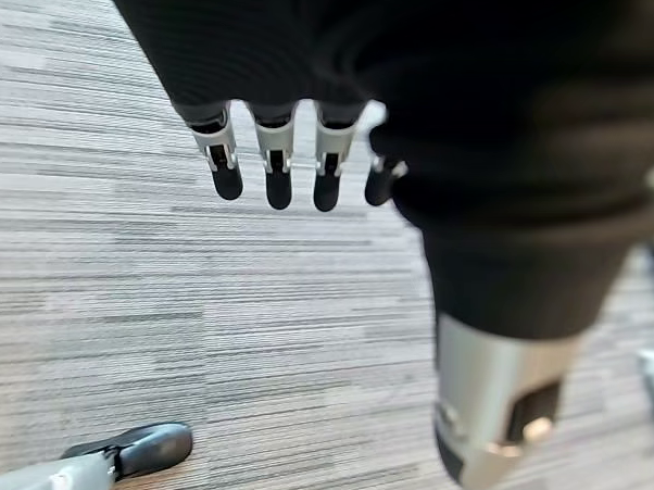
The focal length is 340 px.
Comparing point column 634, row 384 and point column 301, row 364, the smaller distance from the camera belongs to point column 301, row 364.
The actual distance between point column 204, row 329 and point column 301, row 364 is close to 7.0 inches.
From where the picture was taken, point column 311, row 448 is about 22.5 inches away.
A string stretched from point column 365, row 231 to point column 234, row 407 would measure 16.4 inches.
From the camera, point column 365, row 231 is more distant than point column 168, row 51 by 25.6 inches.
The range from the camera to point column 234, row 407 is 21.8 inches.
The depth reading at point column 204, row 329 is 22.6 inches.
